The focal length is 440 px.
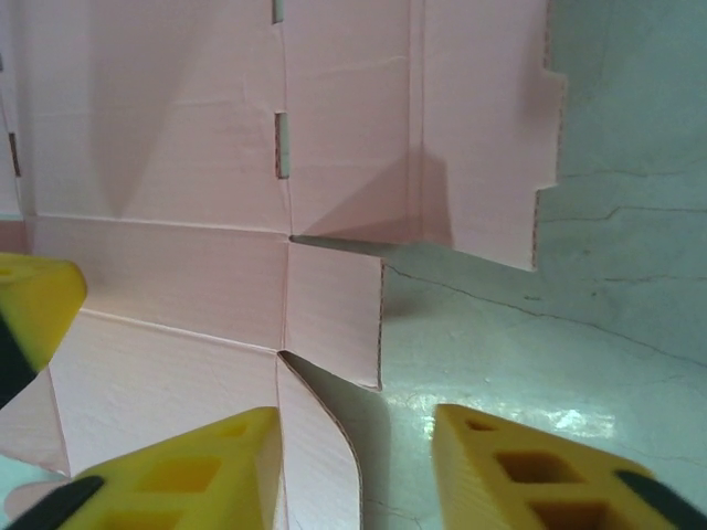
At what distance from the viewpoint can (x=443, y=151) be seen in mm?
116

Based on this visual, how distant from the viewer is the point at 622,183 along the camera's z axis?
0.329 ft

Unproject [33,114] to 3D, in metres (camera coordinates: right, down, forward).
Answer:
(-0.137, -0.066, 0.188)

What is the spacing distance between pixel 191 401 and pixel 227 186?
9.1 centimetres

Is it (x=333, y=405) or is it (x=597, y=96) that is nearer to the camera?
(x=597, y=96)

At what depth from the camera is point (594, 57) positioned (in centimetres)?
9.8

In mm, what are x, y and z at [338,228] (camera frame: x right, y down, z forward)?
(-3, -12, 134)

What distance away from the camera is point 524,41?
0.097 m

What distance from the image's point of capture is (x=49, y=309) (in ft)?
0.511

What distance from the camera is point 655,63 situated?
93 millimetres

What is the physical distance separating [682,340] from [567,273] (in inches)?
1.15

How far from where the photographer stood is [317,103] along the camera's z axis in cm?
12.9

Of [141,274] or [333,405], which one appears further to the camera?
[141,274]

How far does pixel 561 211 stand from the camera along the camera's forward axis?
0.107m

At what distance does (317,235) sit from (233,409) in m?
0.081

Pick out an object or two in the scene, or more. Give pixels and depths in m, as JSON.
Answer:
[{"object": "bare counter", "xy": [618, 221], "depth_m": 0.102}, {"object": "card", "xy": [166, 133], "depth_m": 0.157}]

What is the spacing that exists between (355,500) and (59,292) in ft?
0.438

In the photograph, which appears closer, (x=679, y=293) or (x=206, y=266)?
(x=679, y=293)
